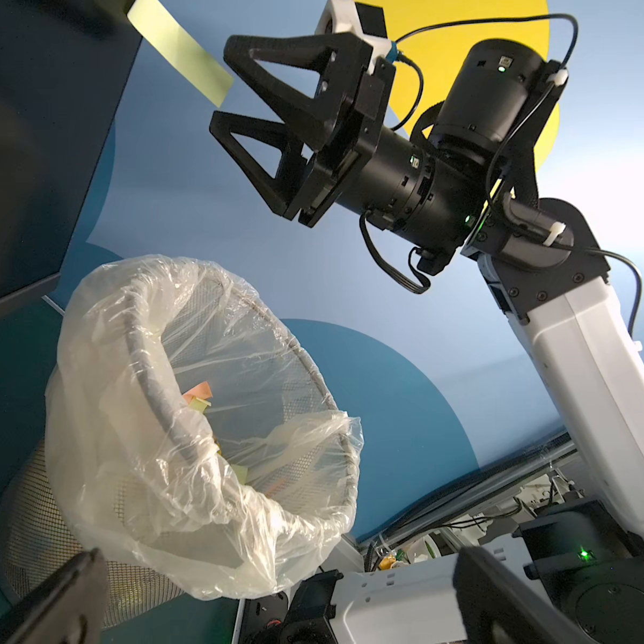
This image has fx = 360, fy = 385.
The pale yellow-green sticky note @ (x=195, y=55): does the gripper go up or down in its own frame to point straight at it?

up

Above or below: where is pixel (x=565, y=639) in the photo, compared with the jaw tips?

below

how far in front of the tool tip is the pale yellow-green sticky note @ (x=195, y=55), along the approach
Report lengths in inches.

8.3 in

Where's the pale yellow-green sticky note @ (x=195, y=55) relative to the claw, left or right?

left

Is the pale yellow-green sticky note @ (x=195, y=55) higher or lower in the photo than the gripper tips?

higher

